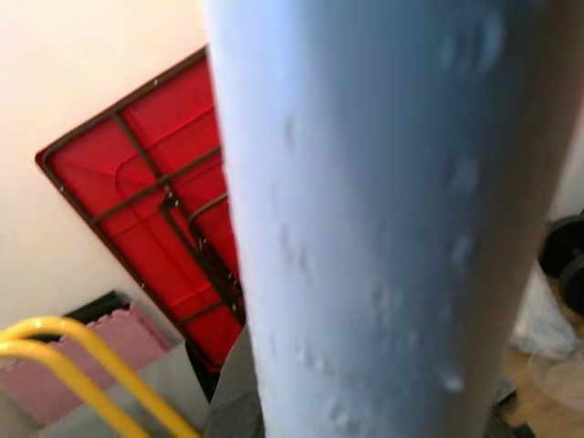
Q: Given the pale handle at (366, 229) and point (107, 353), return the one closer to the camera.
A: The pale handle at (366, 229).
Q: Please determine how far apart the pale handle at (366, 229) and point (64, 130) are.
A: 105.5cm.
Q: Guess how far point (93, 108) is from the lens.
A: 88.9cm.
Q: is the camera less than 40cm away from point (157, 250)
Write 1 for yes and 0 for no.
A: 0
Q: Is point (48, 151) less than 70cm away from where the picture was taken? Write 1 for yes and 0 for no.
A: 0
